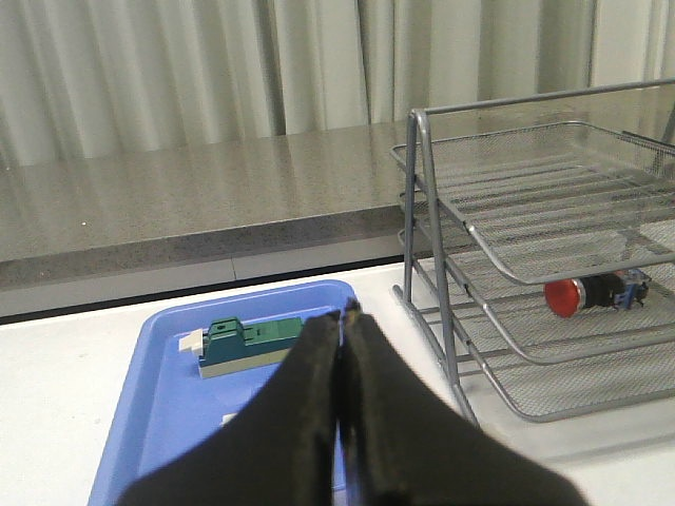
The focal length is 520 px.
> Does the spot at pixel (508,76) lie farther from the camera than the spot at pixel (522,149)? Yes or no?
yes
> The spot at pixel (522,487) is how far from the camera, in centimeters?
Looks like 5.8 cm.
> The spot at pixel (118,261) vs the spot at pixel (437,386): is the first one farther from the camera? Yes or no?
yes
> Looking at this photo, what's the depth of the spot at pixel (641,432), in centimeters?
43.5 cm.
> Estimate the distance that separates the spot at pixel (522,149) and the spot at pixel (118,261). [centimeters]
~57.3 cm
